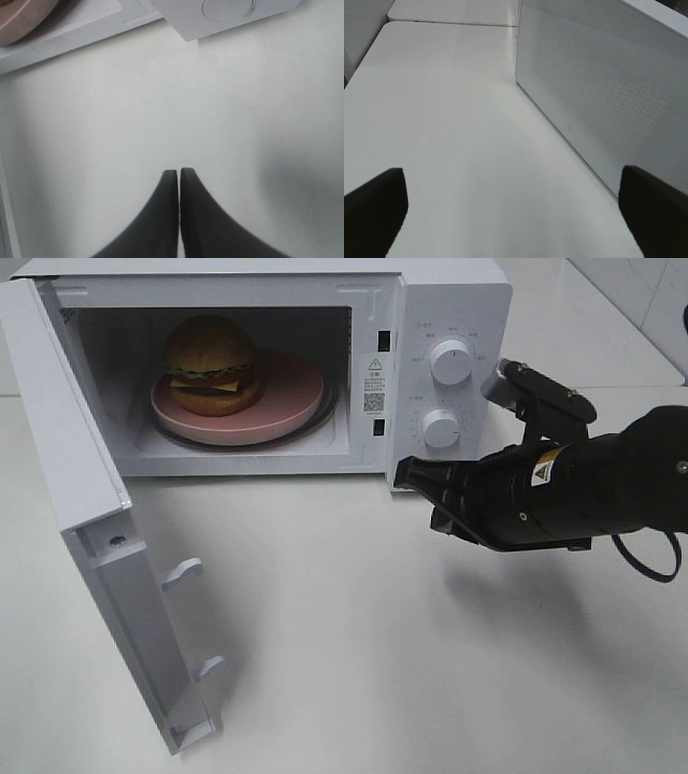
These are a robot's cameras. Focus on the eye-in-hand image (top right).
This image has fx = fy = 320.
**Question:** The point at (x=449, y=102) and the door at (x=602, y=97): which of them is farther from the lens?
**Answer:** point at (x=449, y=102)

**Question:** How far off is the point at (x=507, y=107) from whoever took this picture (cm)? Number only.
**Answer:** 44.5

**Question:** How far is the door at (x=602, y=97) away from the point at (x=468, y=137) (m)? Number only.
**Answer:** 0.172

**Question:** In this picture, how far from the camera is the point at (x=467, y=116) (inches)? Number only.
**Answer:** 16.9

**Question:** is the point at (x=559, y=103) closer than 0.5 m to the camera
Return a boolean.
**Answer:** True

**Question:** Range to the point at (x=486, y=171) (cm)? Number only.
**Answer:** 36.8

